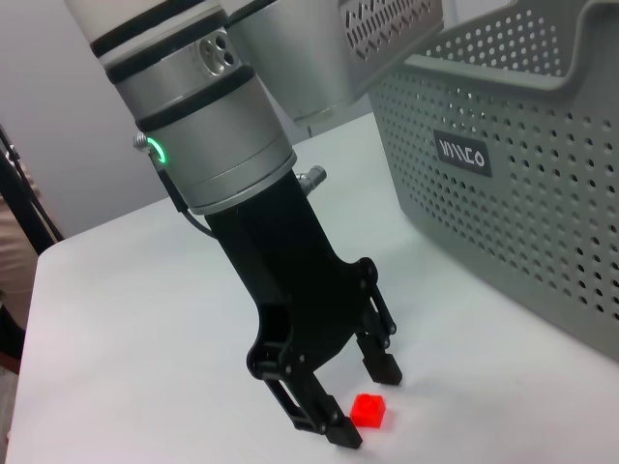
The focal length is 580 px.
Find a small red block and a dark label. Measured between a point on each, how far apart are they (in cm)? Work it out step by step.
Small red block: at (368, 408), depth ~ 33.1 cm
Dark label: at (467, 154), depth ~ 34.5 cm
Difference across the image ~ 15.7 cm
Depth difference = 34.5 - 33.1 = 1.4 cm
Total distance = sqrt(difference across the image**2 + depth difference**2) = sqrt(15.7**2 + 1.4**2) = 15.8 cm
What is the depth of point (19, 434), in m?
0.417
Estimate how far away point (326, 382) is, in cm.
37.0
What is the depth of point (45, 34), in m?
0.748
